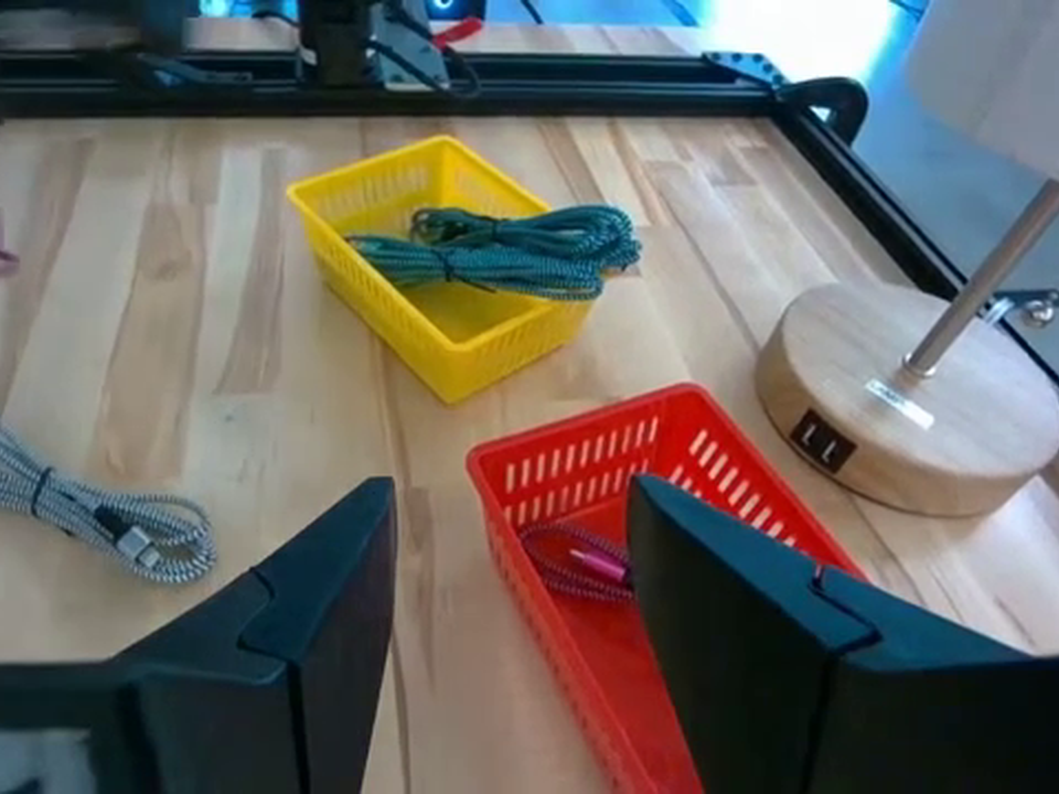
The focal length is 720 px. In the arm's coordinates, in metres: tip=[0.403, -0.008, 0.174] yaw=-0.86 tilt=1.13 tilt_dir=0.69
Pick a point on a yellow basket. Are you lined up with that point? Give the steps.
Yellow basket: pixel (460, 360)
Spot straight below the gripper: below the image
Error right in the image ≈ -0.006 m
Error up in the image ≈ 0.178 m
Image right, in the arm's axes = (cos(yaw), sin(yaw)) = (cos(-0.86), sin(-0.86)) = (0.652, -0.758)
Image up, in the arm's axes = (-sin(yaw), cos(yaw)) = (0.758, 0.652)
Move = error right * image right + error up * image up = -0.006 * (0.652, -0.758) + 0.178 * (0.758, 0.652) = (0.131, 0.121) m
New position = tip + move = (0.403, -0.008) + (0.131, 0.121) = (0.534, 0.113) m
Length of the move = sqrt(0.131^2 + 0.121^2) = 0.178 m
Lined up (within 0.02 m)? 0.178 >= 0.02, so no
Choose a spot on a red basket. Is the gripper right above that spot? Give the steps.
Red basket: pixel (548, 473)
Spot straight below the gripper: below the image
Error right in the image ≈ 0.030 m
Error up in the image ≈ 0.119 m
Image right, in the arm's axes = (cos(yaw), sin(yaw)) = (cos(-0.86), sin(-0.86)) = (0.652, -0.758)
Image up, in the arm's axes = (-sin(yaw), cos(yaw)) = (0.758, 0.652)
Move = error right * image right + error up * image up = 0.030 * (0.652, -0.758) + 0.119 * (0.758, 0.652) = (0.110, 0.055) m
New position = tip + move = (0.403, -0.008) + (0.110, 0.055) = (0.513, 0.047) m
Length of the move = sqrt(0.110^2 + 0.055^2) = 0.123 m
Lined up (within 0.02 m)? 0.123 >= 0.02, so no
